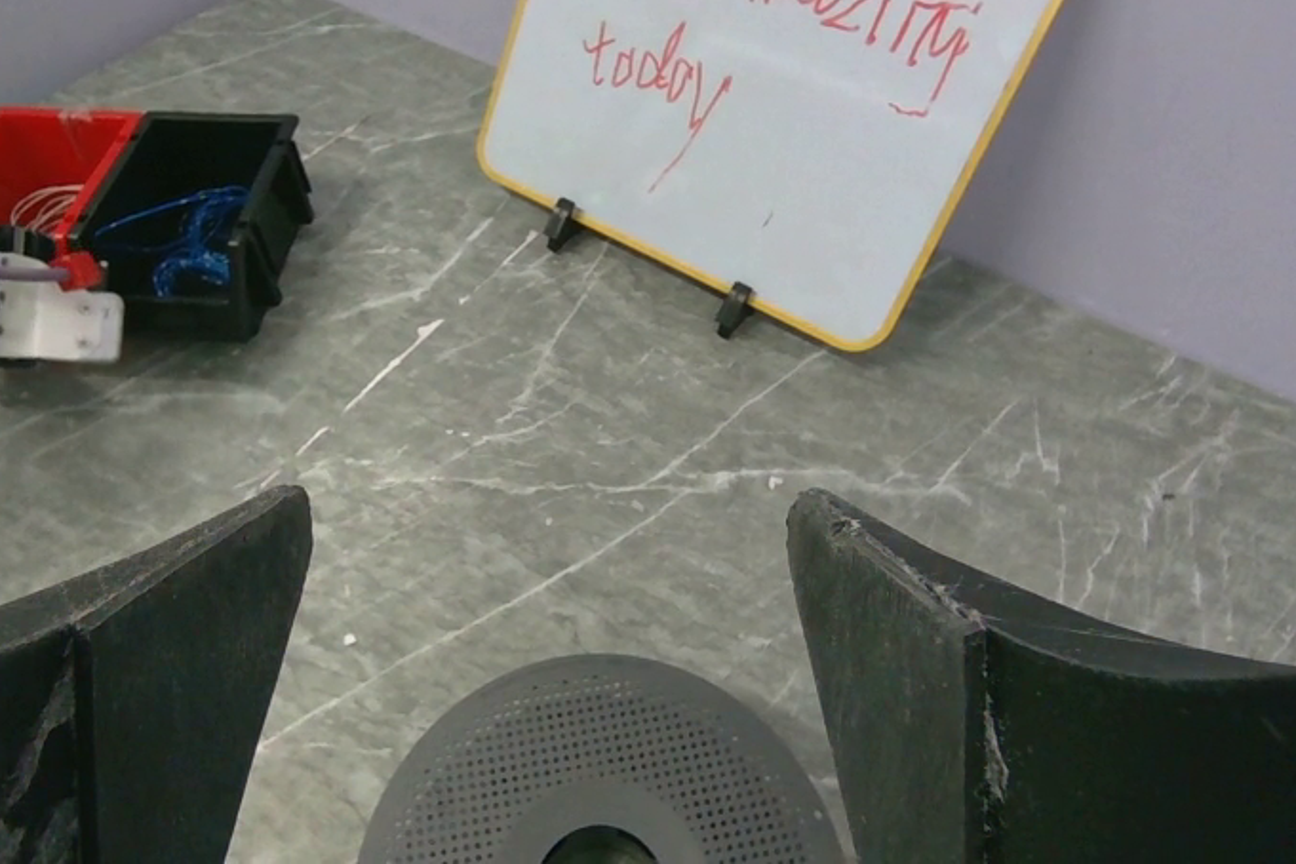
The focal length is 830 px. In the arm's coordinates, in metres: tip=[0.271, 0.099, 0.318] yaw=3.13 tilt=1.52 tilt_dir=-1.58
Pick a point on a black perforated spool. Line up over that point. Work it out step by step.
Black perforated spool: at (596, 741)
Where the gripper would land: (581, 804)
Gap right in the image ≈ 0.007 m
Gap up in the image ≈ 0.026 m
Image right, in the arm's axes = (cos(yaw), sin(yaw)) = (cos(3.13), sin(3.13)) = (-1.000, 0.012)
Image up, in the arm's axes = (-sin(yaw), cos(yaw)) = (-0.012, -1.000)
Move = gap right × image right + gap up × image up = 0.007 × (-1.000, 0.012) + 0.026 × (-0.012, -1.000) = (-0.007, -0.026) m
Target = tip + move = (0.271, 0.099) + (-0.007, -0.026) = (0.264, 0.073) m
Length of the move = √((-0.007)² + (-0.026)²) = 0.027 m
Lined up already (within 0.02 m)? 0.027 ≥ 0.02, so no
